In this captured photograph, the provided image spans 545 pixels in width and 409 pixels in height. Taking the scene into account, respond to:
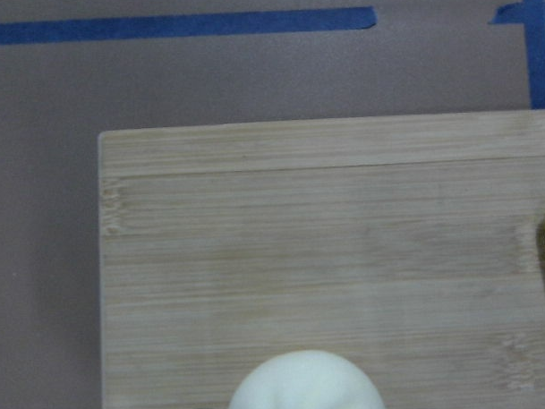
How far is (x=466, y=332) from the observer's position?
6.22 inches

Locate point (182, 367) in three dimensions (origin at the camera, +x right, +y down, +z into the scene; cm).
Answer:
(-3.4, 6.2, 15.8)

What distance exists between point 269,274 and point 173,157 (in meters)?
0.060

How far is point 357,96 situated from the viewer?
0.180 meters

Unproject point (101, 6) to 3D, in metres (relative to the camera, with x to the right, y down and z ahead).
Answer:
(-0.076, -0.088, 0.183)

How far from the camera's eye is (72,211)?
17.7cm

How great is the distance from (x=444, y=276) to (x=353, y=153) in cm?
5.9

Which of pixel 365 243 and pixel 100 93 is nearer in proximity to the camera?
pixel 365 243

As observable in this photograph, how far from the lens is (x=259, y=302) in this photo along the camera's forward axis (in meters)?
0.159

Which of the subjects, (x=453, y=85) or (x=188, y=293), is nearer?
(x=188, y=293)

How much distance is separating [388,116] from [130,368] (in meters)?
0.140

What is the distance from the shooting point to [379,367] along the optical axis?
0.516 feet

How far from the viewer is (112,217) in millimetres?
162

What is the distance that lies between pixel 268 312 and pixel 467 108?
0.401ft

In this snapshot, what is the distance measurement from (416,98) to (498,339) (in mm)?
104

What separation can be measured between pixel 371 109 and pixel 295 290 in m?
0.085

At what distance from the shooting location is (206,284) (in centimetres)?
16.0

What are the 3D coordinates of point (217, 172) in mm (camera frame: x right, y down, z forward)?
(-21, -13, 163)

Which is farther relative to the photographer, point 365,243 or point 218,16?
point 218,16

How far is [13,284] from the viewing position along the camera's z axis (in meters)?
0.176

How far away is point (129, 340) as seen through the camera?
15.9 centimetres
